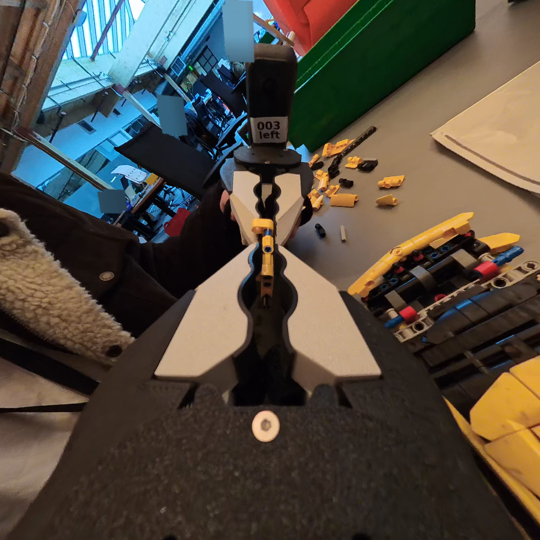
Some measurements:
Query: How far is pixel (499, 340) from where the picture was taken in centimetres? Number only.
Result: 10.8
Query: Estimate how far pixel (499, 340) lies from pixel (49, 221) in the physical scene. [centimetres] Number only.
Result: 42.9
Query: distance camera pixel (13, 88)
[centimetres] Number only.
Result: 369.4
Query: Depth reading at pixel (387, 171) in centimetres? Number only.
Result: 27.7
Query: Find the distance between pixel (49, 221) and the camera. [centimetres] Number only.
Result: 28.0
